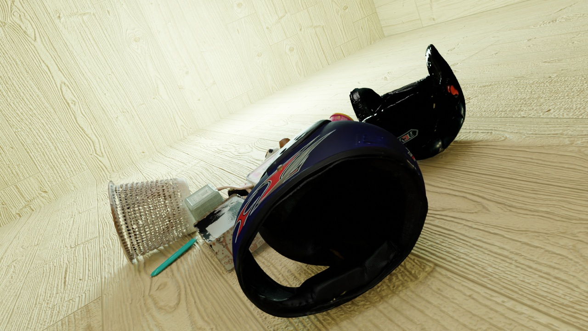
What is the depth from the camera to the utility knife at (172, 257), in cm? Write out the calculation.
Edges: (151, 276), (196, 238)
Physical size parallel to the image plane ≈ 14.6 cm
Size in the image = √((196 - 151)² + (276 - 238)²) = 59 px
Focal length ≈ 420 px
Depth = focal length × physical size / size in the image = 420 × 14.6 / 59 = 103.9 cm
